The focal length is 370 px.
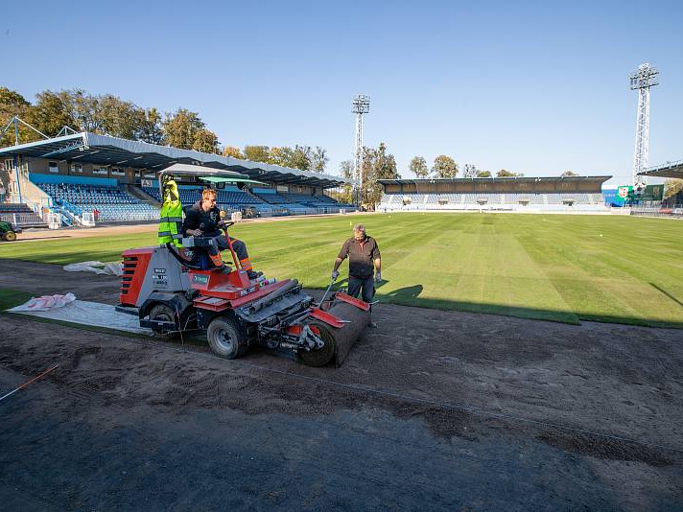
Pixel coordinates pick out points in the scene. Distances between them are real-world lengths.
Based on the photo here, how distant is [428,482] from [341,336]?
2.35 m

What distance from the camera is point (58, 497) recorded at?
2.93m

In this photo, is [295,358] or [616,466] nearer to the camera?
[616,466]

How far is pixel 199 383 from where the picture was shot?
15.7ft

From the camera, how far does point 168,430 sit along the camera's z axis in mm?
3793

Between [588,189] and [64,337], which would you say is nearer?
[64,337]

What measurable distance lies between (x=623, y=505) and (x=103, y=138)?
35.8 meters

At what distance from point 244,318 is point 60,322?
14.5 feet

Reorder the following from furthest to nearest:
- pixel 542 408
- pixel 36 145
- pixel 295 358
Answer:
1. pixel 36 145
2. pixel 295 358
3. pixel 542 408

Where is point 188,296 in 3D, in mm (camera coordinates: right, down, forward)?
(-2350, 629, 5765)

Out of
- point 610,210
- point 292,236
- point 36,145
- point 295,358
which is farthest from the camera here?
point 610,210

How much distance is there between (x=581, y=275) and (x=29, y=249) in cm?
2259

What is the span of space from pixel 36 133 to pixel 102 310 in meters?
53.6

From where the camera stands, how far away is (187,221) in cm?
561

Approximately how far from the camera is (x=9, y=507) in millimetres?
2847

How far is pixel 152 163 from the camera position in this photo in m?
40.1

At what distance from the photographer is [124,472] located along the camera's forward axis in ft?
10.5

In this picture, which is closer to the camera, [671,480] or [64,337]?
[671,480]

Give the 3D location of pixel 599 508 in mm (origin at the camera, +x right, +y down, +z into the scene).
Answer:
(1946, 1909, 2755)

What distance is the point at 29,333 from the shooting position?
6557 mm

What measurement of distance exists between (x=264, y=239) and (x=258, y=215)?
92.3ft

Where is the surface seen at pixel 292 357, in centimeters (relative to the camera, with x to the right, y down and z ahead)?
(-72, 149, 549)

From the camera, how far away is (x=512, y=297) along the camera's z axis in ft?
29.5
